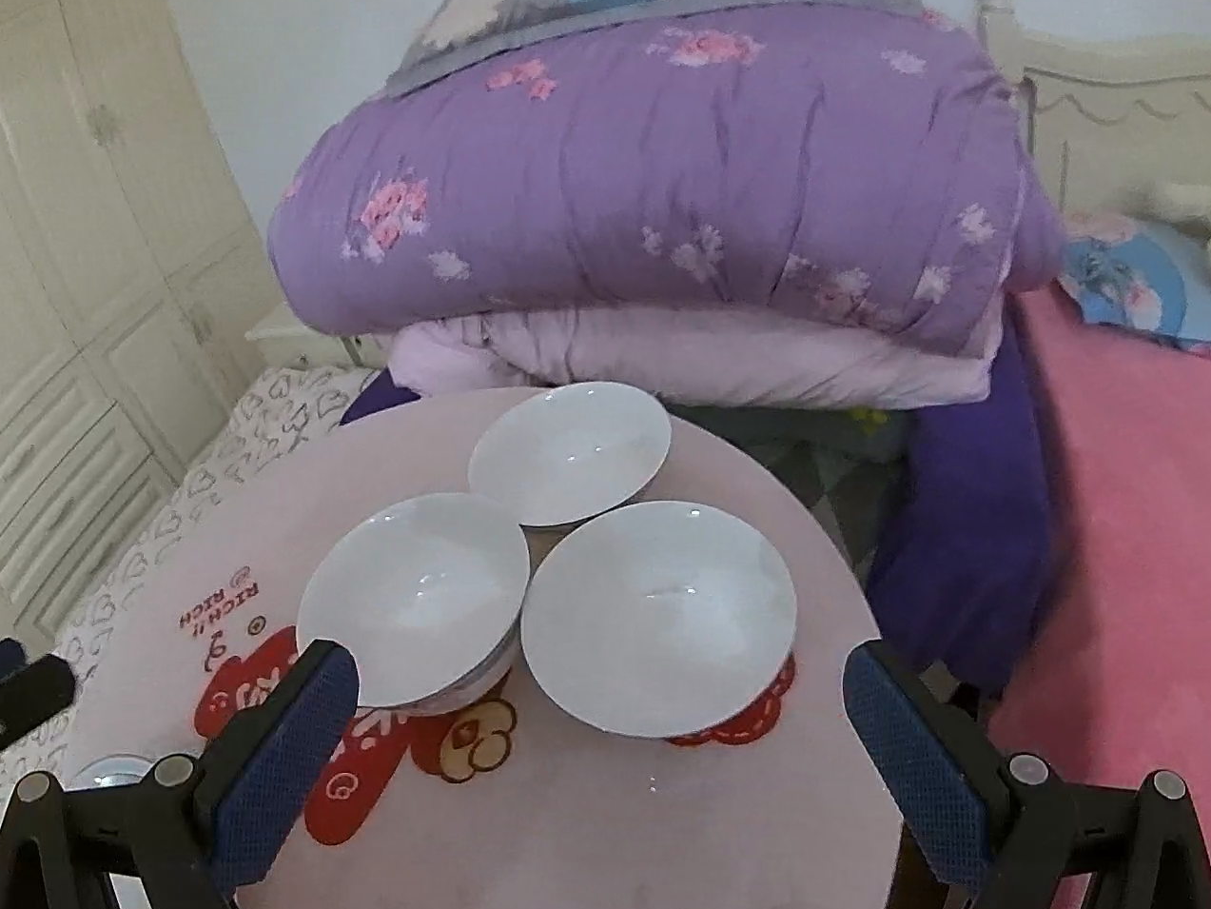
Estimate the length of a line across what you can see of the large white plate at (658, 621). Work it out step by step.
True span ~ 11.5 cm
Edge pixels: (523, 620), (796, 620)
Span in pixels = 796 - 523 = 273 px
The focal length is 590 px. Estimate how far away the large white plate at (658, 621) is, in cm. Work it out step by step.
Depth = focal length * true span / span in pixels = 590 * 11.5 / 273 = 24.9 cm
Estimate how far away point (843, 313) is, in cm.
51.3
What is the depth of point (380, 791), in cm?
25.9
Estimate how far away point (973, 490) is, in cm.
48.0
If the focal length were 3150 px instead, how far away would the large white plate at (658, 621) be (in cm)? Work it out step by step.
Depth = focal length * true span / span in pixels = 3150 * 11.5 / 273 = 132.7 cm
